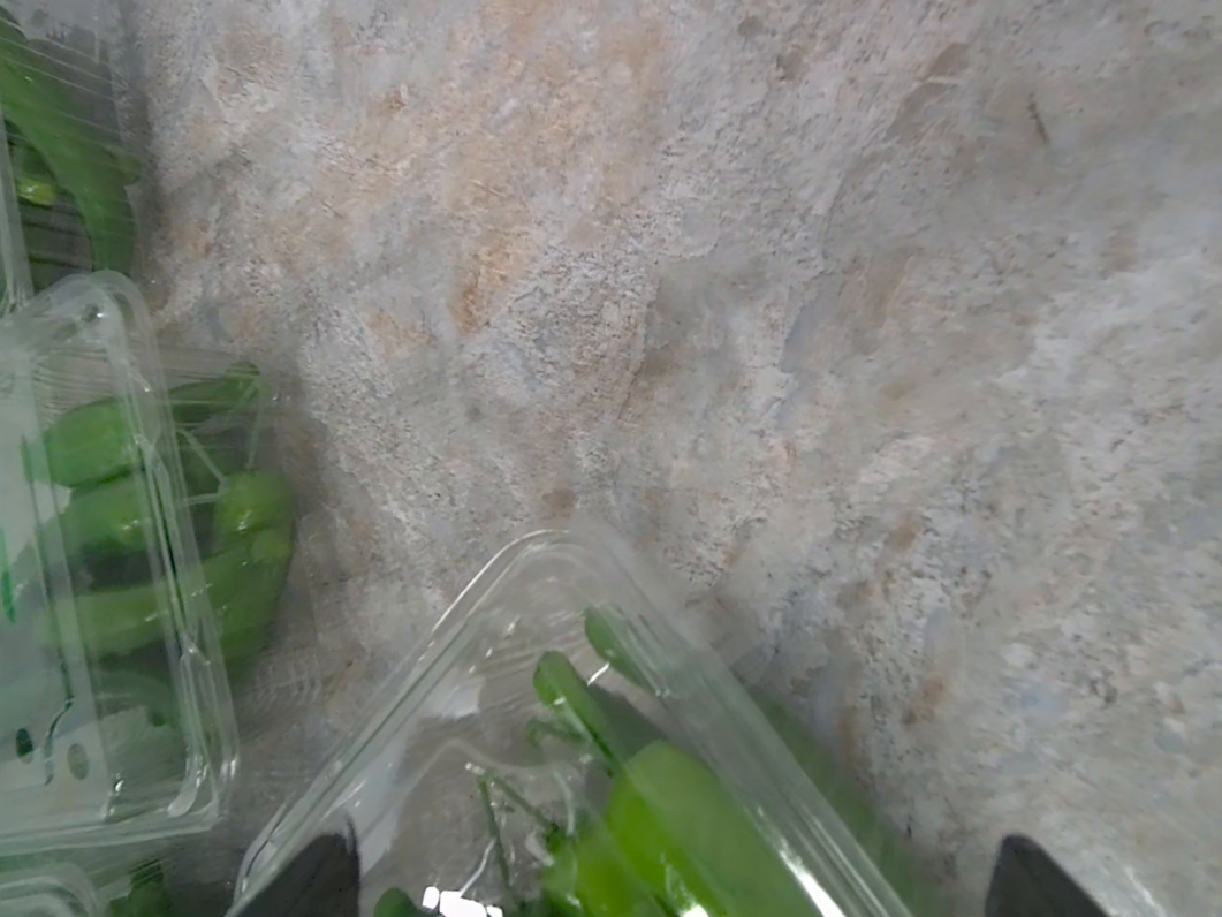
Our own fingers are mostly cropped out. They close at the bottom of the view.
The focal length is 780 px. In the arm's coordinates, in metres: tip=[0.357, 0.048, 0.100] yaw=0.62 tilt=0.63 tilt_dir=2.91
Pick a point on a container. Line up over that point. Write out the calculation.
Container: pixel (32, 720)
Going straight down, the gripper lands at: (859, 677)
Error right in the picture ≈ -0.181 m
Error up in the picture ≈ -0.014 m
Picture right, in the arm's axes = (cos(yaw), sin(yaw)) = (cos(0.62), sin(0.62)) = (0.814, 0.581)
Picture up, in the arm's axes = (-sin(yaw), cos(yaw)) = (-0.581, 0.814)
Move = error right · picture right + error up · picture up = -0.181 · (0.814, 0.581) + (-0.014) · (-0.581, 0.814) = (-0.139, -0.117) m
Goal = tip + move = (0.357, 0.048) + (-0.139, -0.117) = (0.218, -0.069) m
Distance to move = √((-0.139)² + (-0.117)²) = 0.182 m
Lined up to begin with (within 0.02 m)? 0.182 ≥ 0.02, so no
